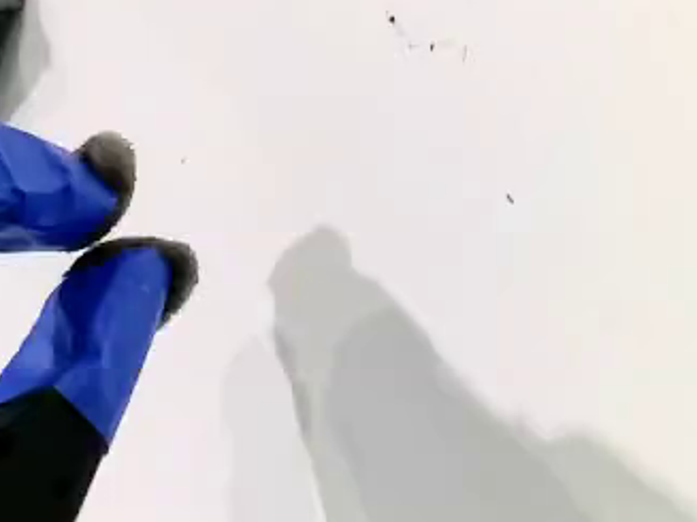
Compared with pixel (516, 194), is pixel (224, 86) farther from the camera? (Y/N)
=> Y
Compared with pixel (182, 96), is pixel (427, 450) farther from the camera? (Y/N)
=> N
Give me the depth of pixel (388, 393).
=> 0.137 m
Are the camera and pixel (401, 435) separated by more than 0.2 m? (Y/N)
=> N
